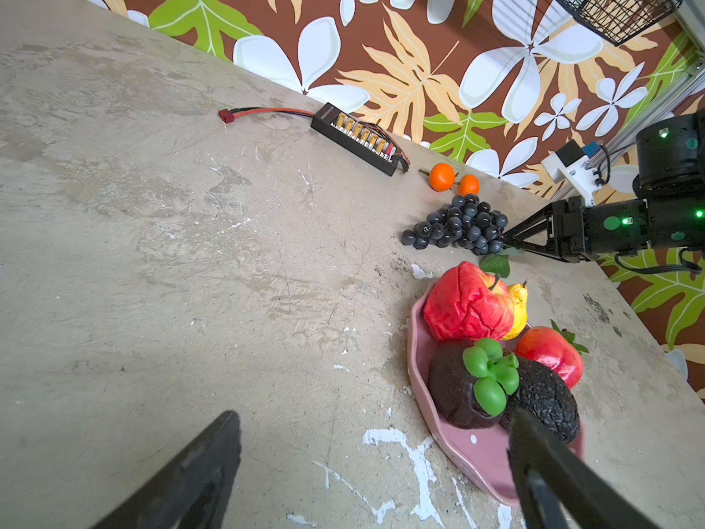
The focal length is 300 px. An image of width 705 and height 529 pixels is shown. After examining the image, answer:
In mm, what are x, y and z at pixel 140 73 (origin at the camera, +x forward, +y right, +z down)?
(345, -231, -197)

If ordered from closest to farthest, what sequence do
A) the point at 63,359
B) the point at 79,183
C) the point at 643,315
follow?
1. the point at 63,359
2. the point at 79,183
3. the point at 643,315

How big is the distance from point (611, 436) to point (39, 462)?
1.565ft

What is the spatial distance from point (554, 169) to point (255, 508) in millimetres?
457

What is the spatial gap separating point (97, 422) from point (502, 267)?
0.444 meters

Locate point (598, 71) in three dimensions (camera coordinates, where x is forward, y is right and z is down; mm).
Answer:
(557, 498, -365)

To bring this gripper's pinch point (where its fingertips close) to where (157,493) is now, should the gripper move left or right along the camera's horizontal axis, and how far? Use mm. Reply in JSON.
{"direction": "left", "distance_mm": 49}

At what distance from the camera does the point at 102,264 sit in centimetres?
20.9

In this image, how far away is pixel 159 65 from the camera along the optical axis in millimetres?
369

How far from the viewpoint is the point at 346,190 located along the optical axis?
14.91 inches

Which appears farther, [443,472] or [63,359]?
[443,472]

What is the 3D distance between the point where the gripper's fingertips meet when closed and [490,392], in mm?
132

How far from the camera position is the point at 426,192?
0.470 metres

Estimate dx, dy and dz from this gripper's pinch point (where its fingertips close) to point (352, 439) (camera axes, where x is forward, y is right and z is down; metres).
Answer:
(0.110, -0.007, 0.063)

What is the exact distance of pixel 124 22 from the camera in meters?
0.391

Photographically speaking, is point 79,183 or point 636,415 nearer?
point 79,183

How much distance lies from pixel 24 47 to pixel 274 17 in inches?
11.38

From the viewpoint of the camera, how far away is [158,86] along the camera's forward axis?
344mm

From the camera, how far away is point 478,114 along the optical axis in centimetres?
59.5

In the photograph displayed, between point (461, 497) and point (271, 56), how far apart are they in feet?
1.914

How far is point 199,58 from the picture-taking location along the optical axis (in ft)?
1.373

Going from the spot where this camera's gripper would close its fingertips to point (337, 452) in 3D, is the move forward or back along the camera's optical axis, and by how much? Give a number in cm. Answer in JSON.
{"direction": "forward", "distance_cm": 10.2}

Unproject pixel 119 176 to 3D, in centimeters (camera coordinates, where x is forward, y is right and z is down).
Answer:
(25.5, -18.7, -6.7)

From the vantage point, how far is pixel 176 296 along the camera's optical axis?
0.708ft

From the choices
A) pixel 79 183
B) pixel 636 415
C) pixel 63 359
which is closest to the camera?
pixel 63 359

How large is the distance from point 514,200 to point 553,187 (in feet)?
0.792

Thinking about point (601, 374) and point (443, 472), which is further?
point (601, 374)
